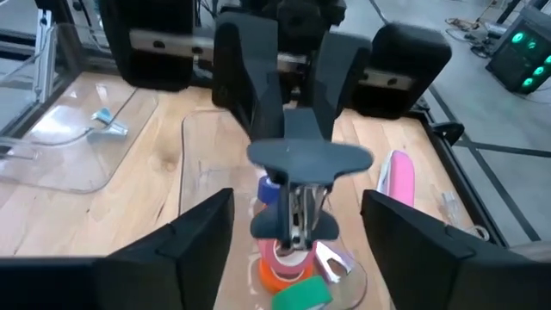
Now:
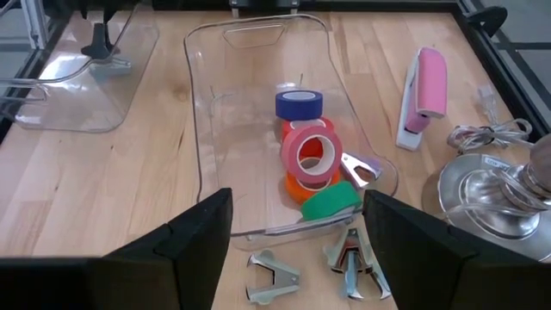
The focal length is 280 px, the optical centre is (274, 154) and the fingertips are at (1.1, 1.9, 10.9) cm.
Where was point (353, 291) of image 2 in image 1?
out of view
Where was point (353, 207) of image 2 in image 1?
[323, 304]
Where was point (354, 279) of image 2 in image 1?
out of view
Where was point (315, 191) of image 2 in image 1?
[288, 282]
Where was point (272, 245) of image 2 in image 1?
out of view
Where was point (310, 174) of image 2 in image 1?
[284, 264]
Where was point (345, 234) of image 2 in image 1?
out of view
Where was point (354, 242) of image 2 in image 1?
out of view
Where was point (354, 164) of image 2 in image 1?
[327, 255]
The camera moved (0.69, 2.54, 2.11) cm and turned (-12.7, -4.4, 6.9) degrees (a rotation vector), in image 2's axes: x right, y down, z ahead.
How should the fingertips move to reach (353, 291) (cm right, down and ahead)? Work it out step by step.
In image 1: out of view, so can't triangulate
Depth ~ 27.6 cm
Right of the camera ~ 7.9 cm
Down from the camera ~ 13.7 cm
From the fingertips = (right, down, depth) - fingertips = (7.9, 13.7, 27.6) - (1.1, 1.9, 10.9) = (6.8, 11.8, 16.7) cm
Would closing now pinch that exact spot? no
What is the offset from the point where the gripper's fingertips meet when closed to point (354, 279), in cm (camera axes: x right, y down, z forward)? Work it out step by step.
In image 1: out of view, so can't triangulate
Depth ~ 27.8 cm
Right of the camera = (x - centre x) * depth / focal length = (354 - 274) * 27.8 / 280 = 7.9 cm
Down from the camera = (y - centre y) * depth / focal length = (279 - 154) * 27.8 / 280 = 12.4 cm
From the fingertips = (right, down, depth) - fingertips = (7.9, 12.4, 27.8) - (1.1, 1.9, 10.9) = (6.8, 10.5, 16.9) cm
Would closing now pinch that exact spot? no
